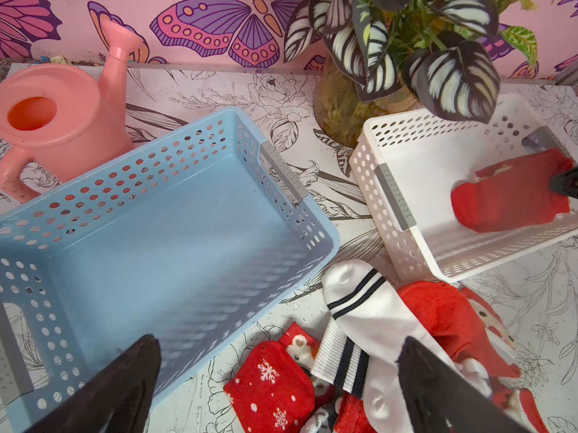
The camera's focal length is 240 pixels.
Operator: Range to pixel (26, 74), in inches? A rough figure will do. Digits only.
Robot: 9
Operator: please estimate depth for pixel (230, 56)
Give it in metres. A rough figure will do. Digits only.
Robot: 0.44
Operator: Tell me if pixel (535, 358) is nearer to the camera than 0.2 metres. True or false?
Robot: False.
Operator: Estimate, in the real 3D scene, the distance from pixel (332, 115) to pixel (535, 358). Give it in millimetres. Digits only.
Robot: 419
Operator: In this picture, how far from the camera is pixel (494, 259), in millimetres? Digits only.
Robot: 304
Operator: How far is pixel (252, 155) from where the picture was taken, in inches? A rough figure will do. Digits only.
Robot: 13
